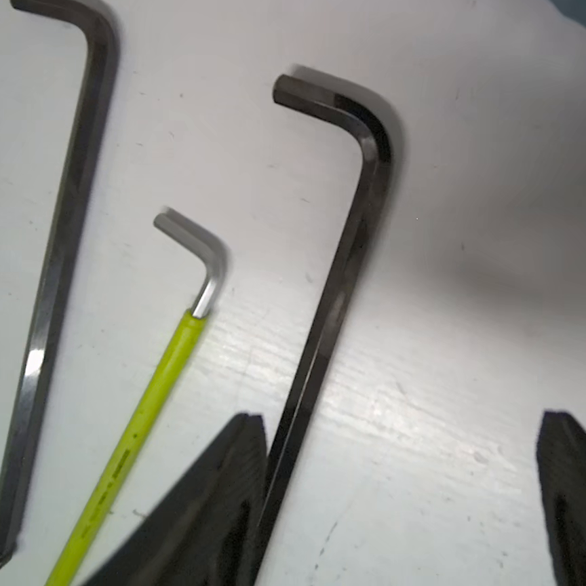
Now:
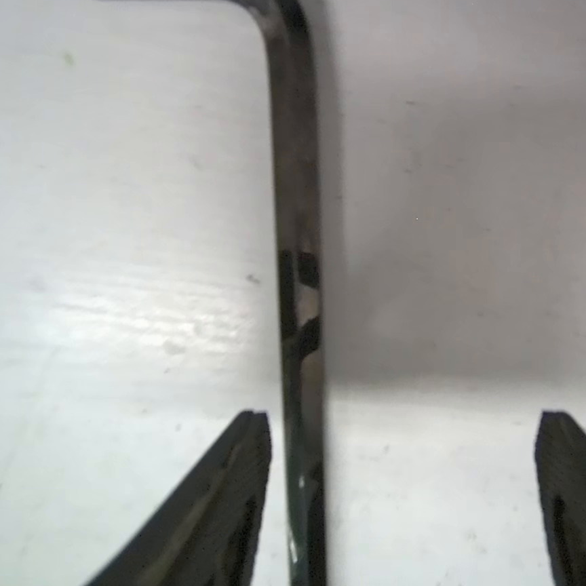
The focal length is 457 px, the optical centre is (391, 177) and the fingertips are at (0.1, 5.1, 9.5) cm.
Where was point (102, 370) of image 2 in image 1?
[425, 461]
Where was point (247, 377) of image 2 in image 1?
[527, 495]
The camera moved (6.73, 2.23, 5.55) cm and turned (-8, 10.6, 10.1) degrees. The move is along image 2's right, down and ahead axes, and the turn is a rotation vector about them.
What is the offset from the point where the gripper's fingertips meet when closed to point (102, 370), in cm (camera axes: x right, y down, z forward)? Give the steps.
Match in image 1: (425, 461)
Lens distortion: small
Without the rotation = (425, 461) rotated by (8, -10.6, -10.1) degrees = (381, 376)
Disparity in x = 381 - 102 = 279 px
Pixels from centre = 381 - 391 = -10 px
Depth = (focal length × move right - pixels from centre × move ahead) / disparity = (457 × 6.73 - (-10) × 5.55) / 279 = (3075.61 - (-55.5)) / 279 = 3131.11 / 279 = 11.2 cm
Right of the camera ≈ -7.1 cm
Down from the camera ≈ 4.5 cm
Offset = (right, down, depth) - fingertips = (-7.1, 4.5, 11.2) - (0.1, 5.1, 9.5) = (-7.2, -0.6, 1.7) cm
Between the fingers? no
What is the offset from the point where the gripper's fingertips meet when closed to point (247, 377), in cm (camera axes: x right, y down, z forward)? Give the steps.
Match in image 1: (527, 495)
Lens distortion: small
Without the rotation = (527, 495) rotated by (8, -10.6, -10.1) degrees = (474, 380)
Disparity in x = 474 - 247 = 227 px
Pixels from centre = 474 - 391 = 83 px
Depth = (focal length × move right - pixels from centre × move ahead) / disparity = (457 × 6.73 - 83 × 5.55) / 227 = (3075.61 - 460.65) / 227 = 2614.96 / 227 = 11.5 cm
Right of the camera ≈ -3.6 cm
Down from the camera ≈ 4.7 cm
Offset = (right, down, depth) - fingertips = (-3.6, 4.7, 11.5) - (0.1, 5.1, 9.5) = (-3.7, -0.4, 2.0) cm
Between the fingers? no
